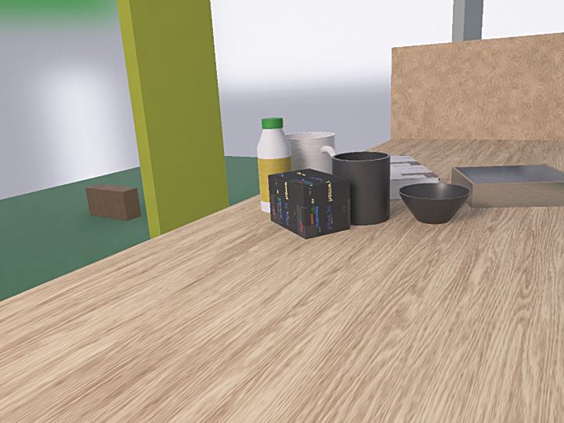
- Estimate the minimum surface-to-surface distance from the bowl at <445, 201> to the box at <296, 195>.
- 6.7 centimeters
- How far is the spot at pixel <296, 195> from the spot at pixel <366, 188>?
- 9.0 centimeters
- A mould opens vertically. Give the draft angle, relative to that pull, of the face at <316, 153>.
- 1°
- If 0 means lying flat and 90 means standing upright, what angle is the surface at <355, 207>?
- 90°
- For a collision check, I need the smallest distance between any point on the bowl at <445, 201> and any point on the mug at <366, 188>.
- 1.0 centimeters
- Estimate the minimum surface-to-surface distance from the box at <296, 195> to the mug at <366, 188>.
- 0.5 centimeters
